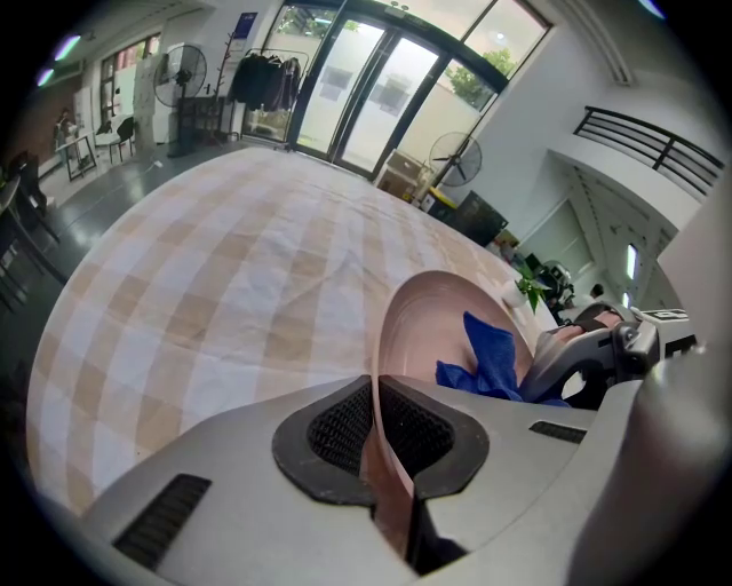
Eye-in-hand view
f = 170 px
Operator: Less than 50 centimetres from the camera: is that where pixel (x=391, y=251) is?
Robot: Yes.
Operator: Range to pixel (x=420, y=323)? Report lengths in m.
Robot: Looks like 0.153 metres.
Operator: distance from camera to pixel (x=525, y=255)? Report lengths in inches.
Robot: About 130.2 inches.
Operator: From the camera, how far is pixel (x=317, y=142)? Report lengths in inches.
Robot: 87.1 inches, roughly.
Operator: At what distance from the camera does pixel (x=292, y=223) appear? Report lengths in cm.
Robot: Maybe 17.7 centimetres.
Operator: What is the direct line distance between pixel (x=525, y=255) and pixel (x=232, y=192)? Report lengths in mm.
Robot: approx 4996 millimetres
